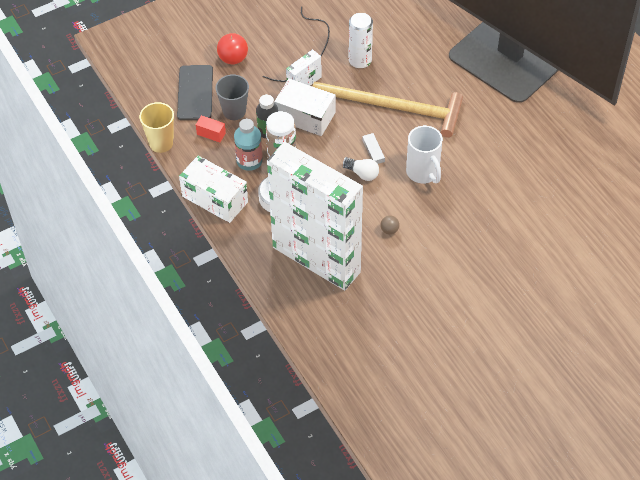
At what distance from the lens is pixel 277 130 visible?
2.901 meters

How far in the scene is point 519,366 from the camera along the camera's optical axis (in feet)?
9.002

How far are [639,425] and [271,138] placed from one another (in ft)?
3.102

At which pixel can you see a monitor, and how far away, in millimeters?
(548,44), 3038 millimeters

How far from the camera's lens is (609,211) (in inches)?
116.25

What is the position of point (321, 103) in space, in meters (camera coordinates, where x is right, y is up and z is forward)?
(0.003, 0.298, 3.045)

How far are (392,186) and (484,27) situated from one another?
0.504 metres

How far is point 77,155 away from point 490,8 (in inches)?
44.96

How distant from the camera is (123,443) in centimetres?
358.4

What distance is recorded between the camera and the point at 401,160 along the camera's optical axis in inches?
119.49

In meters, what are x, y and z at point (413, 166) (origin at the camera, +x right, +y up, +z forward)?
(0.199, 0.156, 2.964)

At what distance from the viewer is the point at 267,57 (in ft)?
10.523

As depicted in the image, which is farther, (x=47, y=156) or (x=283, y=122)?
(x=283, y=122)

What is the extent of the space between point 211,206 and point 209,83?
1.169ft

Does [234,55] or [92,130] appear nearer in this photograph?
[234,55]

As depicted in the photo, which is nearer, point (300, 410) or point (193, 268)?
point (300, 410)

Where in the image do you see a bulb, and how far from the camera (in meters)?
(362, 168), 2.973 meters

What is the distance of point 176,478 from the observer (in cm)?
297.7

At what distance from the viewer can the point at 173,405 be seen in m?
2.543
